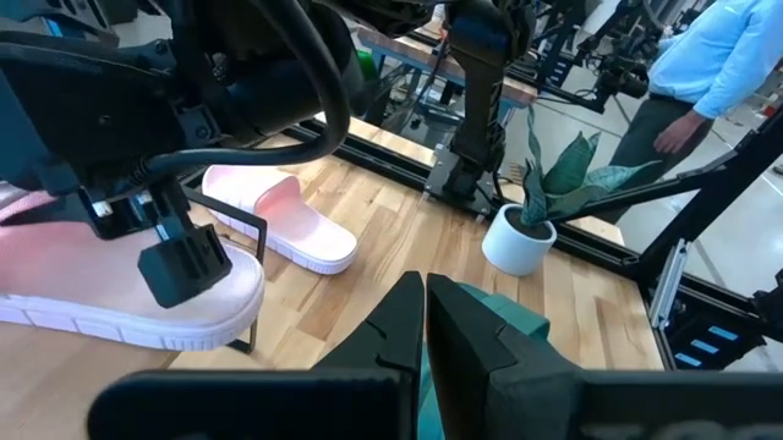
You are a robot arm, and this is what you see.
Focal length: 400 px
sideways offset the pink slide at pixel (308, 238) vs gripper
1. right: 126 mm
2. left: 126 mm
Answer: 2. left: 126 mm
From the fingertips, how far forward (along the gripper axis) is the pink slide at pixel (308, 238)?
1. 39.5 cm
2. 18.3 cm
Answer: 1. 39.5 cm
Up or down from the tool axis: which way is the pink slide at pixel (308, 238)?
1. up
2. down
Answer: 2. down
